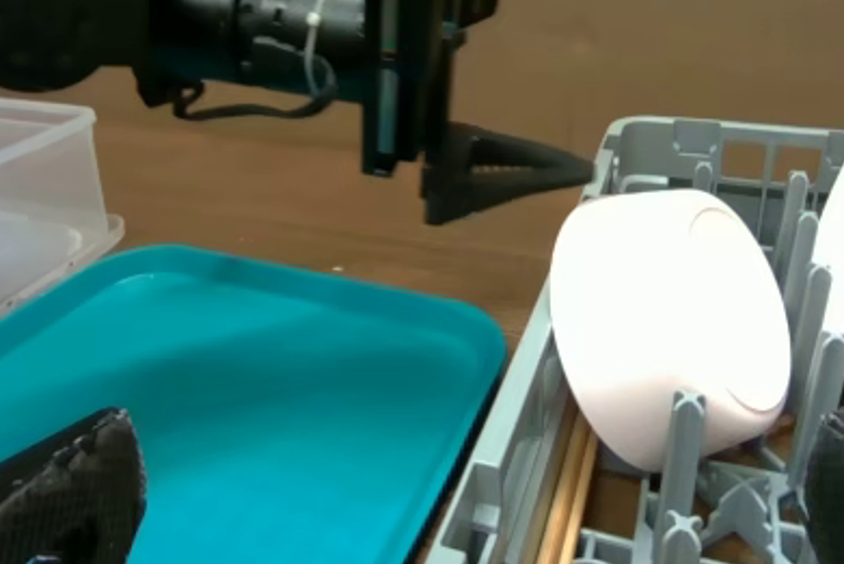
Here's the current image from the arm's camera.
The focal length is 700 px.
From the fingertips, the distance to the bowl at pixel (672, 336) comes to 16.2 centimetres.
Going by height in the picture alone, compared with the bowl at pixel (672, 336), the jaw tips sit lower.
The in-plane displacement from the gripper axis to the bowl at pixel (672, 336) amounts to 6.9 centimetres to the right and 7.4 centimetres down.
